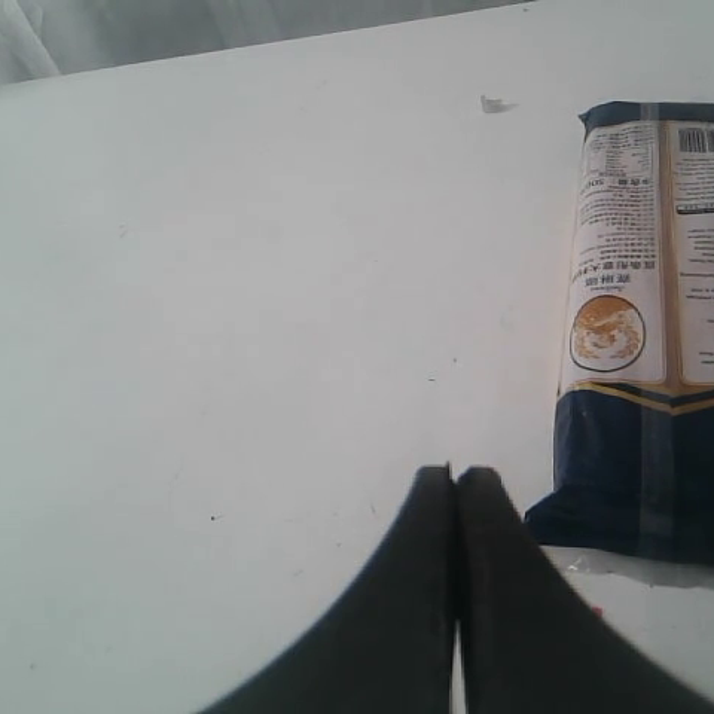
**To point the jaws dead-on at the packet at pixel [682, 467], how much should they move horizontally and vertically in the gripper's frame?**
The sideways and vertical offset from the gripper's axis to the packet at pixel [682, 467] is 75 mm to the right and 56 mm down.

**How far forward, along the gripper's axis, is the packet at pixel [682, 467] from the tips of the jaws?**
107 mm more.

